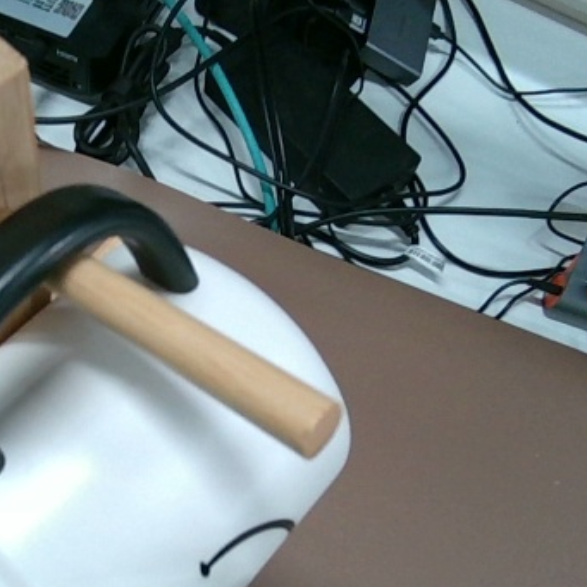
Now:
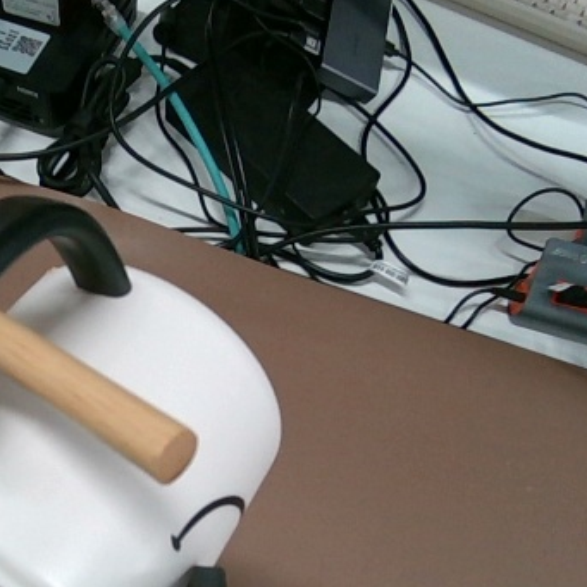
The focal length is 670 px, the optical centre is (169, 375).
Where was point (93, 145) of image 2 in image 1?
[131, 113]
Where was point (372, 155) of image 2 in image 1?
[412, 139]
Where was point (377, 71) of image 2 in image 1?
[422, 53]
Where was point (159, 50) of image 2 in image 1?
[200, 21]
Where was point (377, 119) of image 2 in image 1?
[419, 103]
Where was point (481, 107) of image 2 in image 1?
[525, 96]
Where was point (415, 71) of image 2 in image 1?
[460, 55]
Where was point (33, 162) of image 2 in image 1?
[70, 128]
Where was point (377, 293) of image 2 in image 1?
[412, 279]
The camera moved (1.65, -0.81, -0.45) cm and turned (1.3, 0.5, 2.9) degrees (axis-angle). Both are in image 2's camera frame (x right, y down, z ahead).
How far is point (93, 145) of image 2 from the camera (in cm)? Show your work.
Same point in image 1: (131, 113)
Lens distortion: small
Without the rotation = (131, 113) rotated by (-1.3, -0.5, -2.9) degrees = (113, 133)
Disparity in x = 113 - 93 = 20 px
Pixels from centre = 113 - 169 = -56 px
Depth = (focal length * move right - pixels from centre * move ahead) / disparity = (670 * 1.65 - (-56) * (-0.45)) / 20 = (1105.5 - 25.2) / 20 = 1080.3 / 20 = 54.0 cm
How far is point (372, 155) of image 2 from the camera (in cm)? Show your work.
Same point in image 1: (412, 139)
Lens distortion: small
Without the rotation = (412, 139) rotated by (-1.3, -0.5, -2.9) degrees = (392, 145)
Disparity in x = 392 - 372 = 20 px
Pixels from centre = 392 - 169 = 223 px
Depth = (focal length * move right - pixels from centre * move ahead) / disparity = (670 * 1.65 - 223 * (-0.45)) / 20 = (1105.5 - (-100.35)) / 20 = 1205.85 / 20 = 60.3 cm
